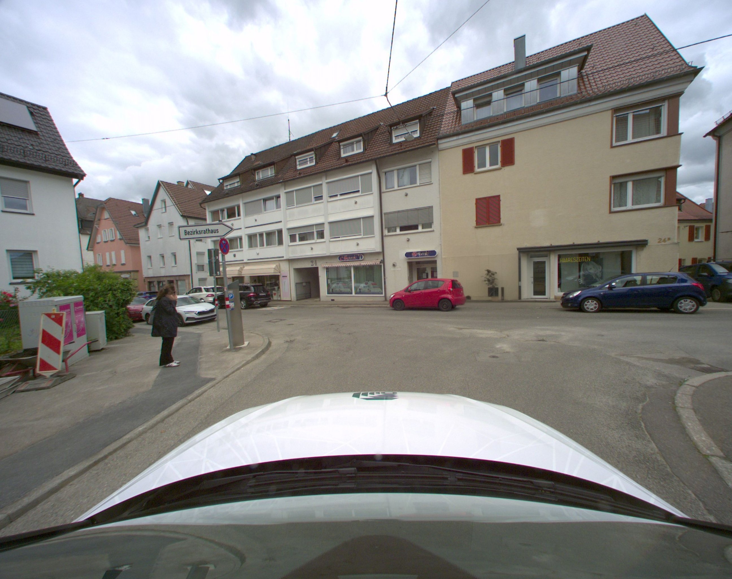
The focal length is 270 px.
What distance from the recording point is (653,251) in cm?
1215

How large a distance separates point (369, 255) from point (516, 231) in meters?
8.86

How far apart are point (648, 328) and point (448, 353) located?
5963mm

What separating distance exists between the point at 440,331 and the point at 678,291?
8410 mm

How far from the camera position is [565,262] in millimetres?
13898

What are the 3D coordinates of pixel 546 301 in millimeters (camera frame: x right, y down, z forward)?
(8926, 698, 13945)

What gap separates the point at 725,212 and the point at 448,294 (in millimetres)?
18823

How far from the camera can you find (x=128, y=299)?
1086 centimetres

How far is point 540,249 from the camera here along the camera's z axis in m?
13.9

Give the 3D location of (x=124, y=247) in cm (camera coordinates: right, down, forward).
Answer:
(-3127, -501, 3471)

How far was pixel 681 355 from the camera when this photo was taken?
5486 mm

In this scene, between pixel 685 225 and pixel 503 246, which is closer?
pixel 503 246

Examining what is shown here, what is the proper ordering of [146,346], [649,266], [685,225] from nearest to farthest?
[146,346] → [649,266] → [685,225]

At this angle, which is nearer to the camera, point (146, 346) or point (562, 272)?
point (146, 346)

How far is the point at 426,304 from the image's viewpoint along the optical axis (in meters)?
13.4

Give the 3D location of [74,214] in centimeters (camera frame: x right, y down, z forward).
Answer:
(-1440, -350, 1330)

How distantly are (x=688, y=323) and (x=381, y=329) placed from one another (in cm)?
870

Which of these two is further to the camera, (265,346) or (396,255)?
(396,255)

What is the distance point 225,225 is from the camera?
22.0 feet

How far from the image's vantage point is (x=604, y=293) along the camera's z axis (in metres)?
10.2

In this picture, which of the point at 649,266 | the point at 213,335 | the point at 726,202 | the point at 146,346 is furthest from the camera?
the point at 726,202

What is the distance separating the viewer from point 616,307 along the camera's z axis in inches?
401

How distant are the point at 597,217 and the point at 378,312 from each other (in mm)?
11292
